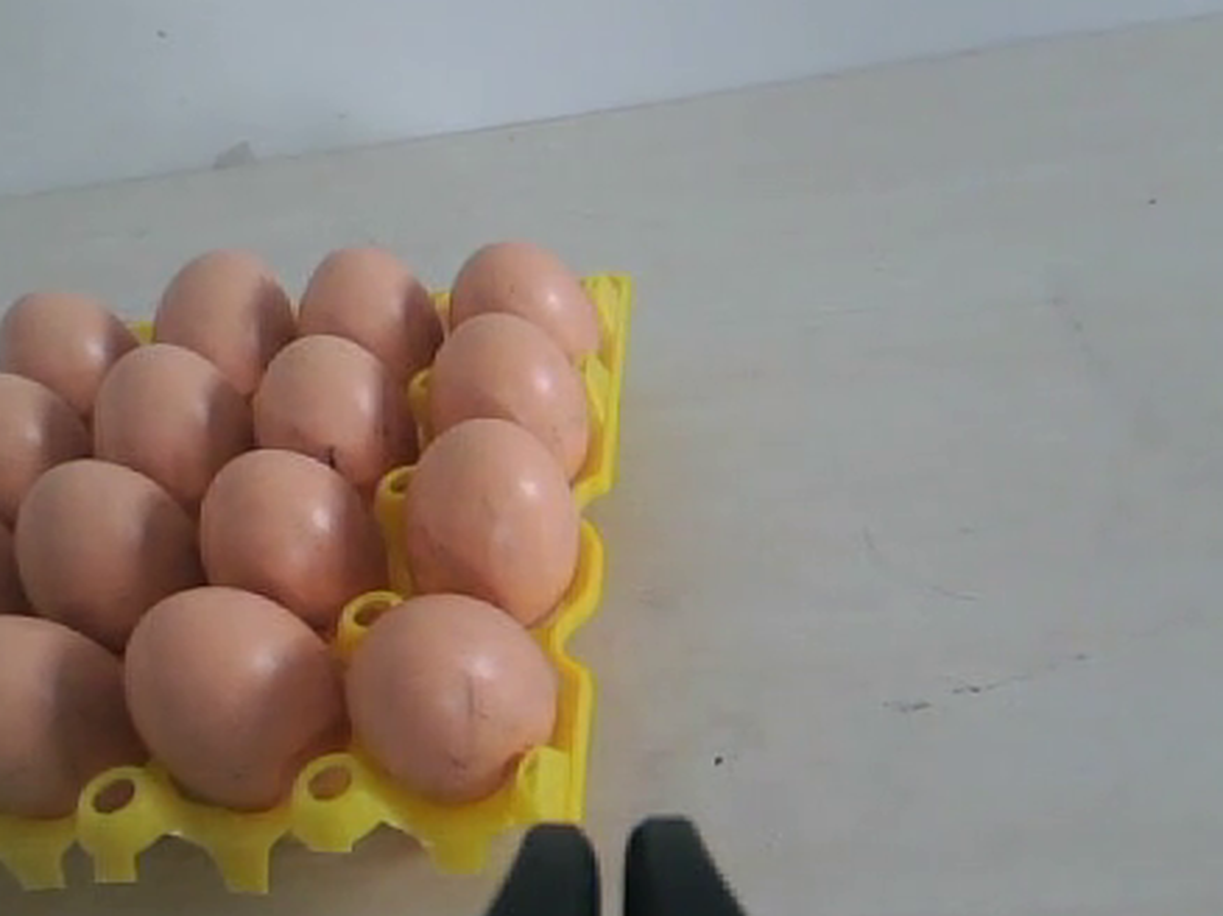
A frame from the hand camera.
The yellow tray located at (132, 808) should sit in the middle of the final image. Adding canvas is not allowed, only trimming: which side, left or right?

right

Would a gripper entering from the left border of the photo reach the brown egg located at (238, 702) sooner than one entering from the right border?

yes

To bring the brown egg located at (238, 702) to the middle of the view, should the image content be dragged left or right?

right

